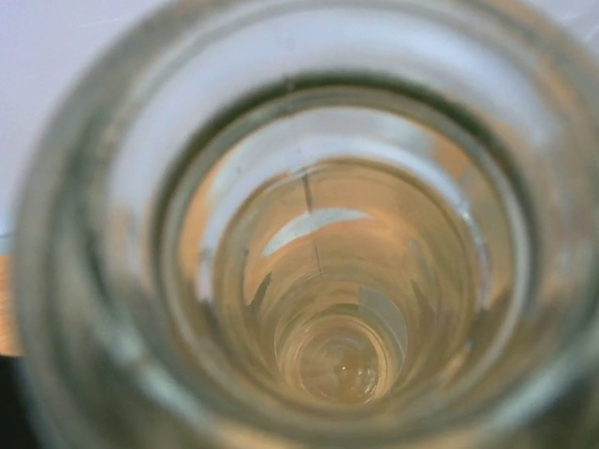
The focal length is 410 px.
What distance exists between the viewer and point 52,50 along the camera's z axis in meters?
0.23

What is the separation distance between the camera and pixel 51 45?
22.7 centimetres

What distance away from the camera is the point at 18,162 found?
302mm

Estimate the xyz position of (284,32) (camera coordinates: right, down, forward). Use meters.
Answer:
(-0.006, -0.078, 0.166)

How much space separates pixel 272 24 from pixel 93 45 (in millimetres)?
120

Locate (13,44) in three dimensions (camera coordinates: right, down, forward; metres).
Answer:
(-0.145, -0.092, 0.223)

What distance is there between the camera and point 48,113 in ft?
0.88

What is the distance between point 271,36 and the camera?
16.8 cm

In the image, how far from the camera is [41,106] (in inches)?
10.30

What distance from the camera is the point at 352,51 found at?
0.16 meters

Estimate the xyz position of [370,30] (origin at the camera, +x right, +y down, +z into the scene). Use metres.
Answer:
(0.029, -0.079, 0.162)

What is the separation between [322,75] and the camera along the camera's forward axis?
0.17 meters

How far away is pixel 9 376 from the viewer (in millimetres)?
37
